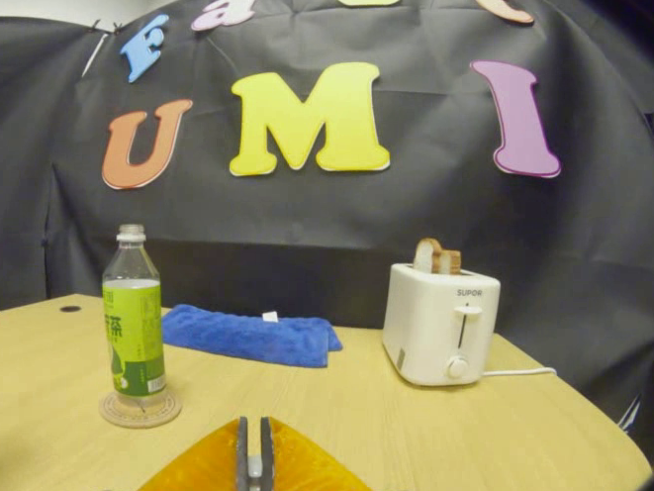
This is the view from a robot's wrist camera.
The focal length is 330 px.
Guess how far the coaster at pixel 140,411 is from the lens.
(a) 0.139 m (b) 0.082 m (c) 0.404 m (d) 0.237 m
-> d
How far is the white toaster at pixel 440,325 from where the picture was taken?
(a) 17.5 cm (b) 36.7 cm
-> b
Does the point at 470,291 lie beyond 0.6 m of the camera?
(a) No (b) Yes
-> a
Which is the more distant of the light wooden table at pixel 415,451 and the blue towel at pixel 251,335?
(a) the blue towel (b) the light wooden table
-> a
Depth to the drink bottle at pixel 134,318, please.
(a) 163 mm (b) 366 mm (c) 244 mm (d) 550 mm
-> c
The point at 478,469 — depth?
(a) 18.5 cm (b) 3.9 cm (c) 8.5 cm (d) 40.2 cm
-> a
